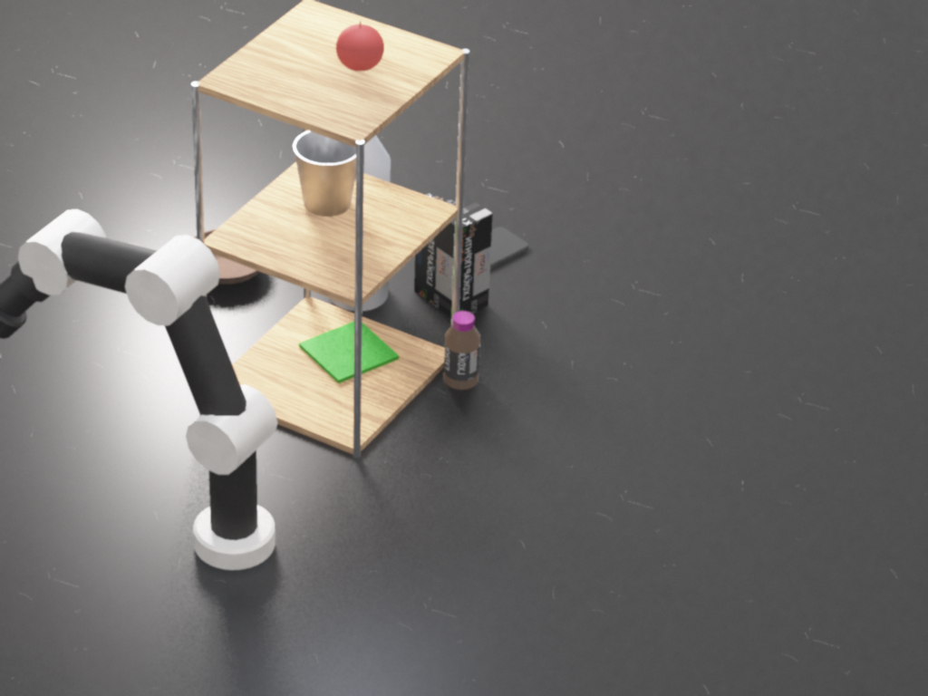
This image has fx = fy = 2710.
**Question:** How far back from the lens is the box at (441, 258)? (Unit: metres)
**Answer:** 3.88 meters.

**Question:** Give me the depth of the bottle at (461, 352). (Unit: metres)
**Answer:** 3.75 meters.

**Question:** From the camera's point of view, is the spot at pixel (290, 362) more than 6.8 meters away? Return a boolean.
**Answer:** False

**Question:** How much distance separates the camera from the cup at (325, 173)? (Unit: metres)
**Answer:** 3.61 meters.

